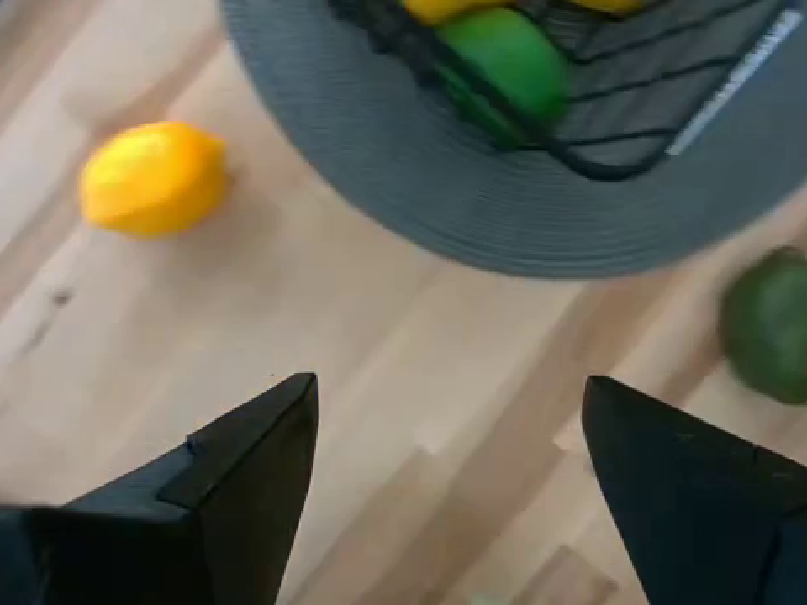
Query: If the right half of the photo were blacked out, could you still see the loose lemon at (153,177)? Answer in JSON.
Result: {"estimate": "yes"}
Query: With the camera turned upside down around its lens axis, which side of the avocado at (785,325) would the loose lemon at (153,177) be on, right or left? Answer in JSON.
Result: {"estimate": "right"}
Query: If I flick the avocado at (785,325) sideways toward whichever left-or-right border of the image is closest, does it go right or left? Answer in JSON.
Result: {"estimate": "right"}
